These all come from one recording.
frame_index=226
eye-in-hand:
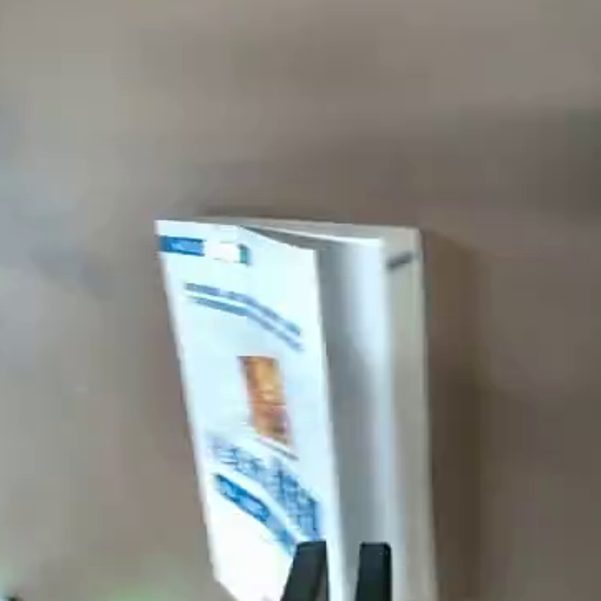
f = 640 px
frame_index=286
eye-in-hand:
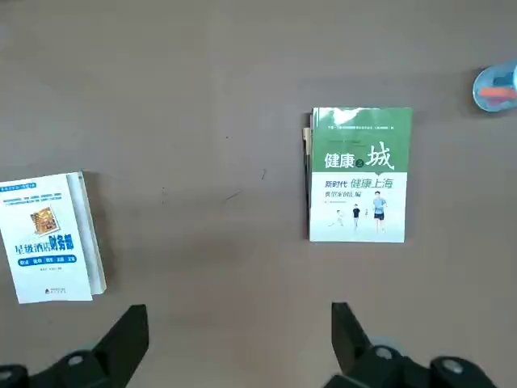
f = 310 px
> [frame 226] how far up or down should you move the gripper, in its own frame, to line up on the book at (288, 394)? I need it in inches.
Up 0.7 in.
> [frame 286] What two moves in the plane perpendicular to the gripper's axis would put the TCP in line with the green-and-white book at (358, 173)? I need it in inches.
Right 7.1 in; up 1.8 in.
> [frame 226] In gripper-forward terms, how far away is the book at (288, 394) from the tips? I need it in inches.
5.2 in.
